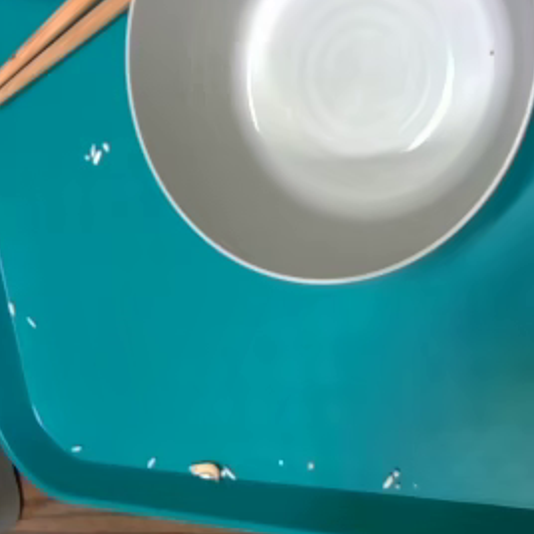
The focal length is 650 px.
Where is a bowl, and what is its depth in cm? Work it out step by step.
Location: (335, 34)
Edge pixels: (130, 98), (533, 98)
Span in pixels = 533 - 130 = 403 px
True span: about 12.4 cm
Distance from the camera = focal length * true span / span in pixels = 650 * 12.4 / 403 = 20.0 cm
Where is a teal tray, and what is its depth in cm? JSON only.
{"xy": [483, 373], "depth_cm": 21.6}
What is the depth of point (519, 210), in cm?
20.0
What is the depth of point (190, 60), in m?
0.217
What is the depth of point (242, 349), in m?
0.258
